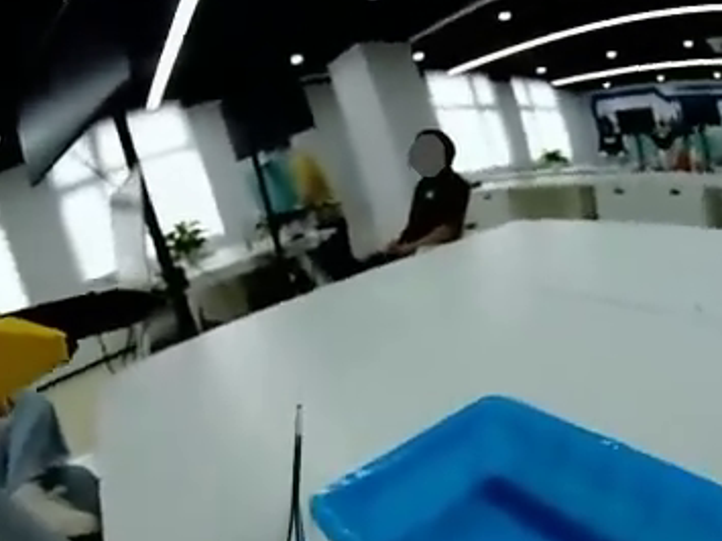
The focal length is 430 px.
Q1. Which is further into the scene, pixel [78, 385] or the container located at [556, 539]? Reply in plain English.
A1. Pixel [78, 385] is farther.

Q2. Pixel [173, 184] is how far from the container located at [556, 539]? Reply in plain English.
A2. About 14.6 feet.

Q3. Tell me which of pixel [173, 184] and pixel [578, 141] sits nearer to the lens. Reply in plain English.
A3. Pretty sure it's pixel [173, 184].

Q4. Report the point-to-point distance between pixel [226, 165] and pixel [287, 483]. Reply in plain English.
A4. Roughly 14.5 feet in a straight line.

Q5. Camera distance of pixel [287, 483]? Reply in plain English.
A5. Estimated at 0.9 feet.

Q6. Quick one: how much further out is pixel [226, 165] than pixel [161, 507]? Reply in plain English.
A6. 13.2 feet farther.

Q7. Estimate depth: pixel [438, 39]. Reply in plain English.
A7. It's 14.7 feet away.

